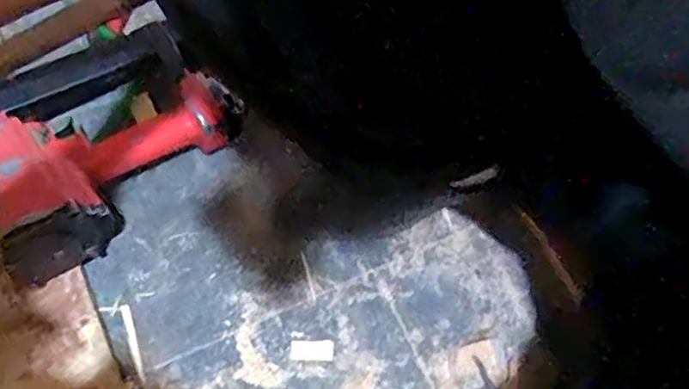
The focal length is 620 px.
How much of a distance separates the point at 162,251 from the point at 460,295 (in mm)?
303

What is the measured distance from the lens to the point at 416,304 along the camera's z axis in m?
0.616

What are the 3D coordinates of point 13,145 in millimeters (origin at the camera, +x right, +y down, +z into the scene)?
(-311, -46, 579)

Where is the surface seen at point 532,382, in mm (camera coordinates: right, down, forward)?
(180, 180, 591)

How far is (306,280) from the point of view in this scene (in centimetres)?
61.8

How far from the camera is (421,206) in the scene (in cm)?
65.9

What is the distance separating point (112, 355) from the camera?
56.5 cm

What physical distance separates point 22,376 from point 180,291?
0.504 feet

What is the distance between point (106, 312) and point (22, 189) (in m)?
0.139

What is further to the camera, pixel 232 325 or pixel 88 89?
pixel 88 89

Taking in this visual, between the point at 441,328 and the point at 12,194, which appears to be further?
the point at 441,328

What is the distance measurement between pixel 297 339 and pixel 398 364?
0.099 meters

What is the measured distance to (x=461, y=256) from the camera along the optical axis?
0.639 metres

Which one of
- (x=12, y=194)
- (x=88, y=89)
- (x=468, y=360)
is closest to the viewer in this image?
(x=12, y=194)

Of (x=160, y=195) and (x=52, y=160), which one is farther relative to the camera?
(x=160, y=195)

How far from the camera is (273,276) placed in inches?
24.41

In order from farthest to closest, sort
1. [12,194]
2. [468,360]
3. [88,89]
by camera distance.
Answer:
1. [88,89]
2. [468,360]
3. [12,194]

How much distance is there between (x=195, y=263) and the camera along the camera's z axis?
0.622 metres

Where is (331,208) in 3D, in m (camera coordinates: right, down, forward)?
(-0.014, 0.015, 0.647)

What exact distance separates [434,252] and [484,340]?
101mm

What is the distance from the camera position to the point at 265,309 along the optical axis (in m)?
0.605

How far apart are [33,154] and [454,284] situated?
42.5 cm

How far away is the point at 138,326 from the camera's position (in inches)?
23.26
